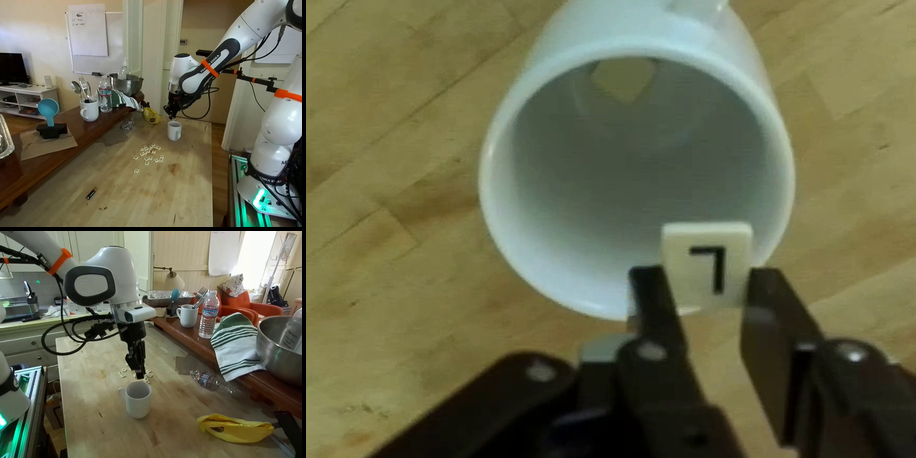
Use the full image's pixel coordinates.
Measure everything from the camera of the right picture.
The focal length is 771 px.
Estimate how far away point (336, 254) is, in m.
0.350
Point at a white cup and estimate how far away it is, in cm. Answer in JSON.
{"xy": [637, 166], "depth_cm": 28.6}
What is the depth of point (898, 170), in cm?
29.3
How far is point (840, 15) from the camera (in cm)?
26.6
